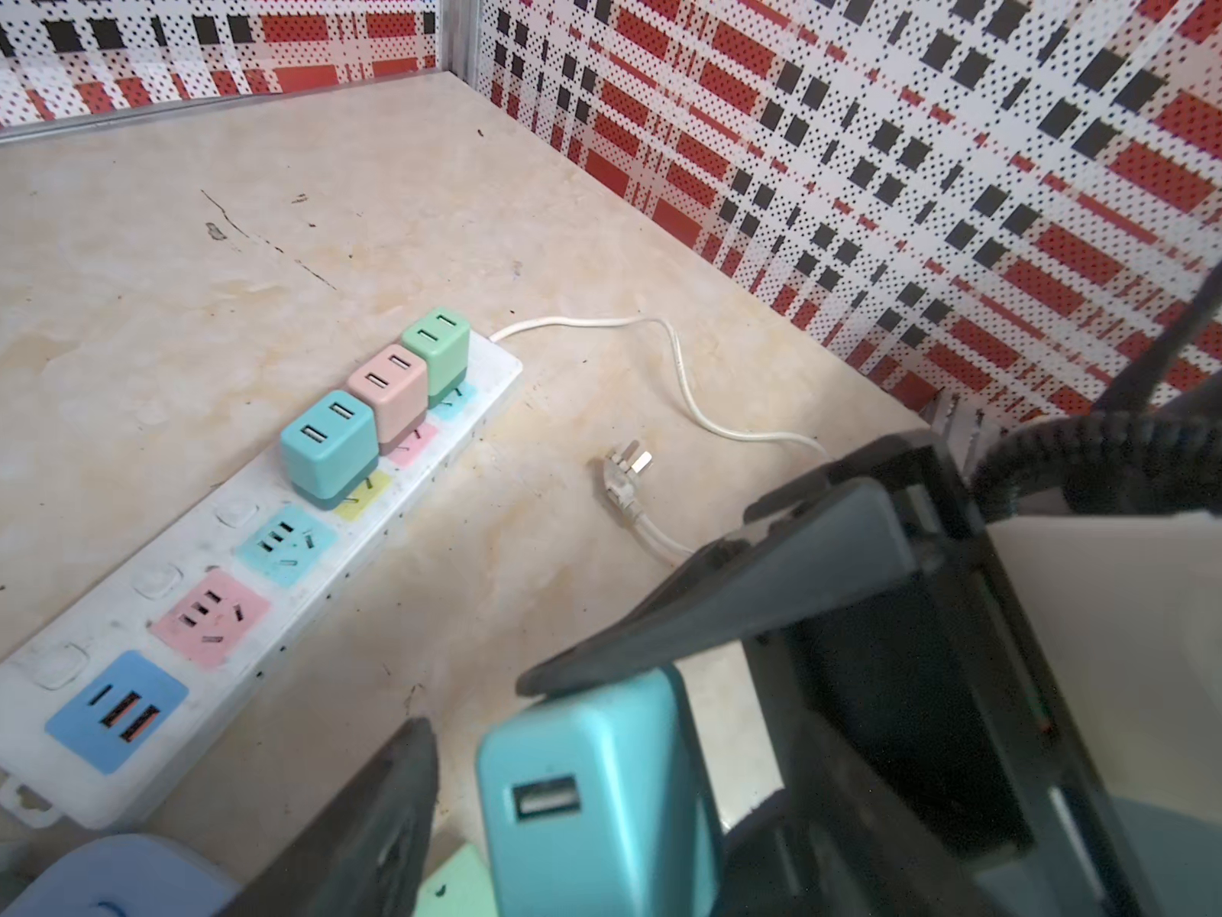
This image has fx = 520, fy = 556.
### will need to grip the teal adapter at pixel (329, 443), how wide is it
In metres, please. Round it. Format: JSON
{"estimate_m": 0.05}

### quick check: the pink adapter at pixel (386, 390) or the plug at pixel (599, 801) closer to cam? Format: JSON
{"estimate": "plug"}

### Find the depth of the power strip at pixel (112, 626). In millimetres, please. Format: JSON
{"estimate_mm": 224}

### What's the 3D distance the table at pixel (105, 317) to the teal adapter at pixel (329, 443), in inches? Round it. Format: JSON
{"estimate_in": 9}

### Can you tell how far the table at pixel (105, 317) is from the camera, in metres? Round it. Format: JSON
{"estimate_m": 0.34}

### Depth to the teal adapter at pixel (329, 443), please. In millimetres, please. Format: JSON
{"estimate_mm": 250}

